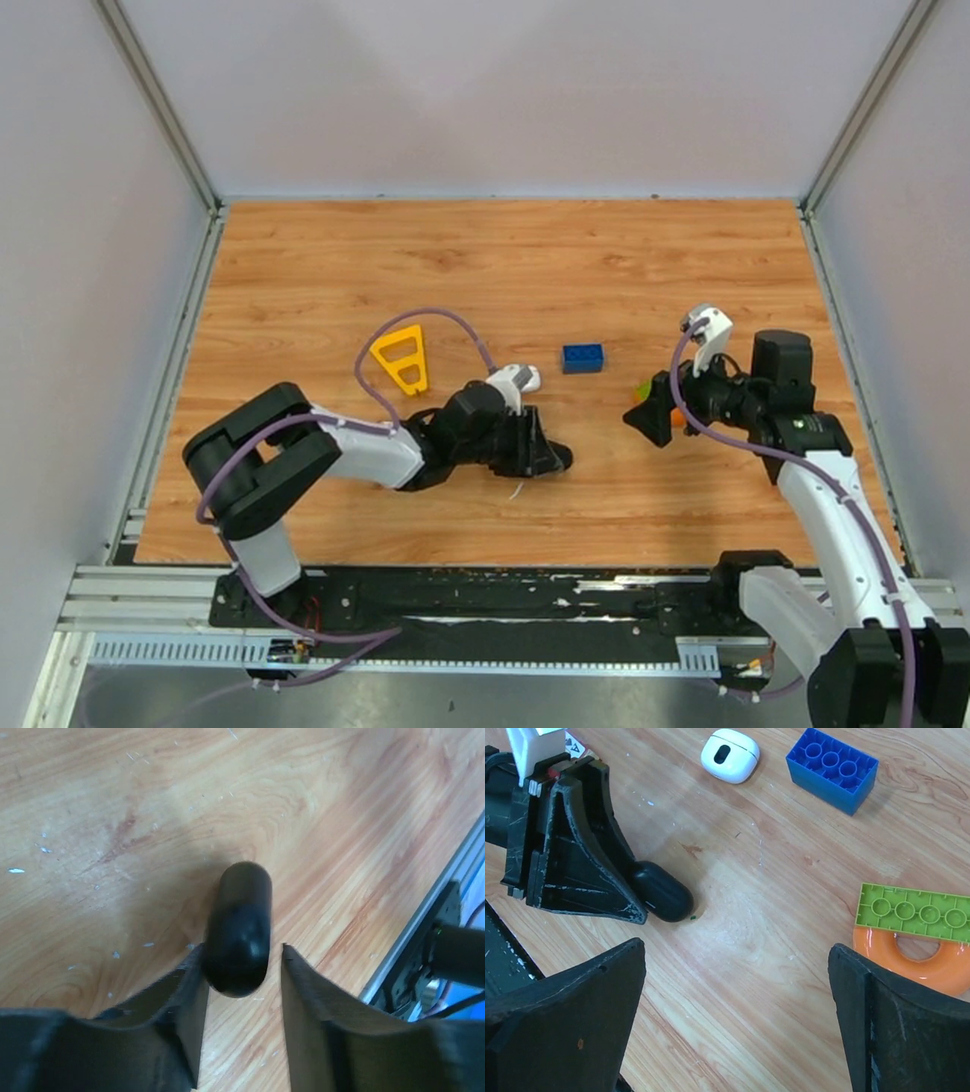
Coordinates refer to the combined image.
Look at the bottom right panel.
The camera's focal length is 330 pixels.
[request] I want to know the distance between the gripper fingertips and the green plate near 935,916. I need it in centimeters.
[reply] 15.4 centimetres
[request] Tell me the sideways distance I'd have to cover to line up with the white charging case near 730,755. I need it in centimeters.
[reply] 1.2 centimetres to the left
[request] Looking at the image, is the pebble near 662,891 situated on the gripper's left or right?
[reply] left
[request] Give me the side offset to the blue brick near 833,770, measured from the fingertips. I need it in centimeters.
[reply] 7.0 centimetres to the right
